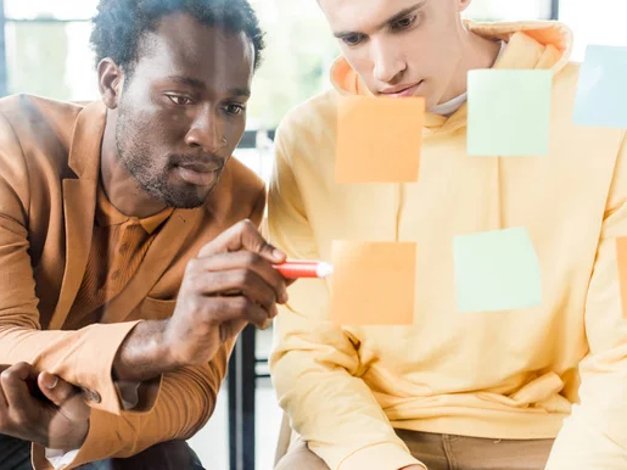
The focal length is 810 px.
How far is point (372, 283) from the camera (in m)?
0.806
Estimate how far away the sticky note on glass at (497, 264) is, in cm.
83.0
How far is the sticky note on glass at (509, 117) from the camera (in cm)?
79.9
